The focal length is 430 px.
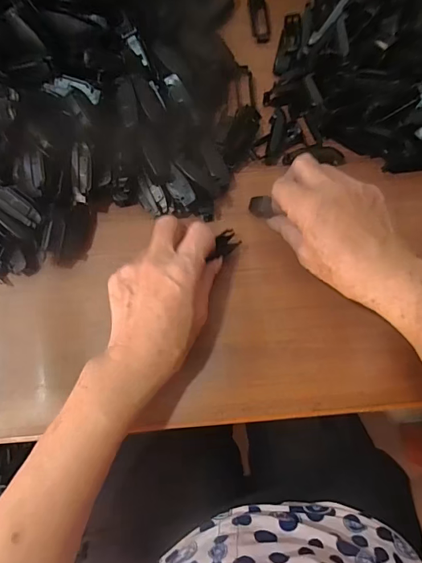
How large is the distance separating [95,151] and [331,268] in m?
0.21

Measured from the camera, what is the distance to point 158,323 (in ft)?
0.99

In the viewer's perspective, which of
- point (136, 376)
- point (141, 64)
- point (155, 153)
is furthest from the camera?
point (141, 64)

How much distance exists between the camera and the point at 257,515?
1.356 feet

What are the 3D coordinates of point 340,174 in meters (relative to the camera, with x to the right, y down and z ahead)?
(0.102, -0.084, 0.337)

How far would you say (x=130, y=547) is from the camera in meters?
0.40

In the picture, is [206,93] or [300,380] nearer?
[300,380]

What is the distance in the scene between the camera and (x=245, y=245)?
389 millimetres

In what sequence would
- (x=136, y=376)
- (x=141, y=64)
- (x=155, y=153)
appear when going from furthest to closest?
(x=141, y=64) > (x=155, y=153) > (x=136, y=376)

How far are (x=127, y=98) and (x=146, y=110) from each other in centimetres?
1.8

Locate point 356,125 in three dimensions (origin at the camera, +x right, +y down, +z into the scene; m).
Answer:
(0.133, -0.142, 0.390)

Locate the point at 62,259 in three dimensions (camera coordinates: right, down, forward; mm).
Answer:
(-130, -19, 374)

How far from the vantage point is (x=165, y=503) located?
16.65 inches

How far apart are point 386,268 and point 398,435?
83.5 centimetres

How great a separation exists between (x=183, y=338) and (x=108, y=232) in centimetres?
13.6

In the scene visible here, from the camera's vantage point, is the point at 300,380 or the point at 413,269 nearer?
the point at 413,269

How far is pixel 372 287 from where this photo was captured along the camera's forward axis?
30.5 centimetres

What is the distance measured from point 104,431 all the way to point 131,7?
1.236ft

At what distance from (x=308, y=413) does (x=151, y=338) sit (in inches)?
5.97

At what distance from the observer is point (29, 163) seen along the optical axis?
355 mm

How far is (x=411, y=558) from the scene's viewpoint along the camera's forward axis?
0.41 metres

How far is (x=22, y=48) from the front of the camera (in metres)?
0.36

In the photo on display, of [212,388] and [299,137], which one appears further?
[299,137]
